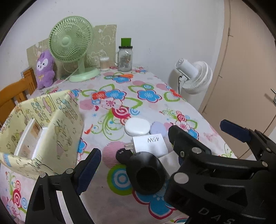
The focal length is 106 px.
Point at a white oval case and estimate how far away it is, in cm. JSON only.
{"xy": [137, 126], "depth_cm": 22.2}
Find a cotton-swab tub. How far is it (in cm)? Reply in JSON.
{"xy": [104, 64], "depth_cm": 50.6}
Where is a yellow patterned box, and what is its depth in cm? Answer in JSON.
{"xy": [61, 135], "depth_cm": 12.5}
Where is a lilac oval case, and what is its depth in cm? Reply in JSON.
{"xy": [159, 128], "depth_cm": 23.1}
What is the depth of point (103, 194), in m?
0.133
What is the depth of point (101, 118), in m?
0.257
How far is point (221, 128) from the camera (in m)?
0.132
